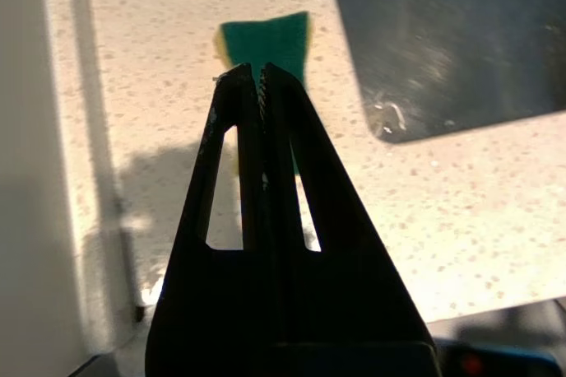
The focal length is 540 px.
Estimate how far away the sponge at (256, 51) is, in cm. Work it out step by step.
Real size ≈ 5.4 cm
Opposite edges: (218, 55), (307, 47)
Size in pixels = √((307 − 218)² + (55 − 47)²) = 89 px
Depth = focal length × real size / size in pixels = 540 × 5.4 / 89 = 32.8 cm
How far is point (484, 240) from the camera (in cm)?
29.7
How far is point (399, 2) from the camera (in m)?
0.570
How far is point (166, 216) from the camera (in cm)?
31.5
